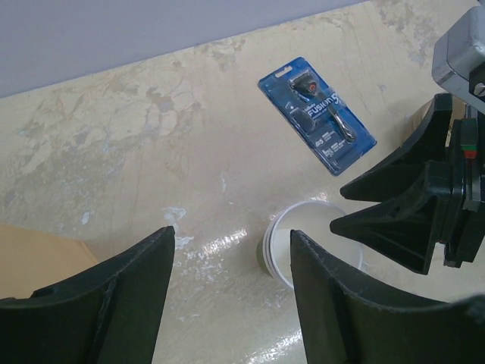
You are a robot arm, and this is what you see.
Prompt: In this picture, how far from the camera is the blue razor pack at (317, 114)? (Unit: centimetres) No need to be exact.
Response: 45

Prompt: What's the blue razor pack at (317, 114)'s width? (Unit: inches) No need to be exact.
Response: 3

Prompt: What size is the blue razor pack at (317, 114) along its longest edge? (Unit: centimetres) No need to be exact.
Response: 20

